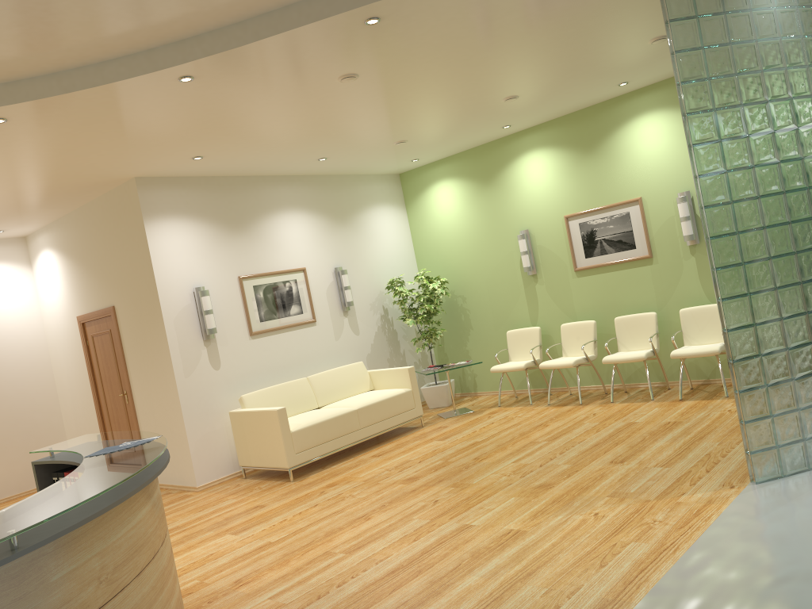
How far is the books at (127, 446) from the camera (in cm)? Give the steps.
Edge pixels: (107, 450), (149, 440)
True span ≈ 22.2 cm
Span in the image = √((149 - 107)² + (450 - 440)²) = 43 px
Focal length ≈ 700 px
Distance = focal length × true span / span in the image = 700 × 22.2 / 43 = 361.4 cm
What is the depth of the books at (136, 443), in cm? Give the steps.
Edge pixels: (118, 446), (161, 436)
True span ≈ 23.2 cm
Span in the image = √((161 - 118)² + (446 - 436)²) = 44 px
Distance = focal length × true span / span in the image = 700 × 23.2 / 44 = 369.1 cm
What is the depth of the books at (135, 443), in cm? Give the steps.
Edge pixels: (118, 447), (160, 436)
True span ≈ 22.7 cm
Span in the image = √((160 - 118)² + (447 - 436)²) = 43 px
Distance = focal length × true span / span in the image = 700 × 22.7 / 43 = 369.5 cm
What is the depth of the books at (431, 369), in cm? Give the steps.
Edge pixels: (420, 371), (444, 366)
True span ≈ 31.0 cm
Span in the image = √((444 - 420)² + (371 - 366)²) = 25 px
Distance = focal length × true span / span in the image = 700 × 31.0 / 25 = 868.0 cm
